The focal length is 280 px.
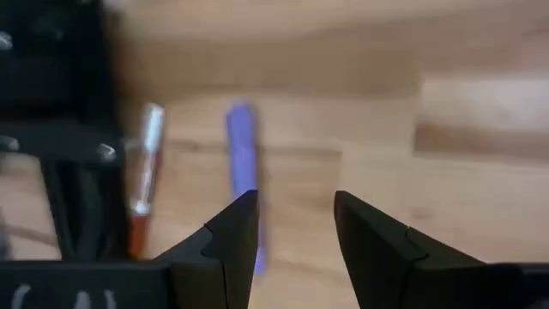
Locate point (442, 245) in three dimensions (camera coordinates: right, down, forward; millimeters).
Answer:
(40, 21, 66)

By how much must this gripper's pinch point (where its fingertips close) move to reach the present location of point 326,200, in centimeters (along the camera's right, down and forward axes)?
(2.4, 1.0, 7.8)

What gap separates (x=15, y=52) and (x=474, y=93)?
0.943ft

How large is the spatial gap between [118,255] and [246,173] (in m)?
0.151

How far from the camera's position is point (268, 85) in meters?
0.177

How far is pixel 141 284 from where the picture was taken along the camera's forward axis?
1.37 inches

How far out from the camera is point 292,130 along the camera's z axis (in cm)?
18.1

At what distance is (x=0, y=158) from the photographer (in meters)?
0.276

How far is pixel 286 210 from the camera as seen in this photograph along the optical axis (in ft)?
0.652

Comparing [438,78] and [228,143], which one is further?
[228,143]

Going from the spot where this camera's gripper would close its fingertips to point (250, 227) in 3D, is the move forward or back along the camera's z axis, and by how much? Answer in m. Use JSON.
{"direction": "back", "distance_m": 0.028}

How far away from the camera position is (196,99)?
0.638ft

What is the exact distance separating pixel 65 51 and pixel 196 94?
92mm

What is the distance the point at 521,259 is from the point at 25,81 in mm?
329

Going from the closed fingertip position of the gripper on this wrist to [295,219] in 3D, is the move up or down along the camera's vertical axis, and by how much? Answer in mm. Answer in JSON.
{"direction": "down", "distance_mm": 25}

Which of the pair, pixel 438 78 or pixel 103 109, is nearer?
pixel 438 78

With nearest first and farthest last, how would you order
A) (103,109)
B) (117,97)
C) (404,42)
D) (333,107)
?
(404,42)
(333,107)
(103,109)
(117,97)

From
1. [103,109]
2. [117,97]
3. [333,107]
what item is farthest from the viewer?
[117,97]

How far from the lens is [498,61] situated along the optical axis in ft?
0.455

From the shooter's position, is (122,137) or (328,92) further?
(122,137)

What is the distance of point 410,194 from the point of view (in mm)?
170

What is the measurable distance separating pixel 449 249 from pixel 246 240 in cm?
5.1

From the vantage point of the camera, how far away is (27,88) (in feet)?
0.592

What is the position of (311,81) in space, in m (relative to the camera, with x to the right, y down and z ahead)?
(0.021, -0.046, 0.168)

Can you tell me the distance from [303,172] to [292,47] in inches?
3.10

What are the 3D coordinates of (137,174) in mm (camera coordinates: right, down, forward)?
(-115, 15, 229)

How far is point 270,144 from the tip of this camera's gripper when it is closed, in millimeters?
84
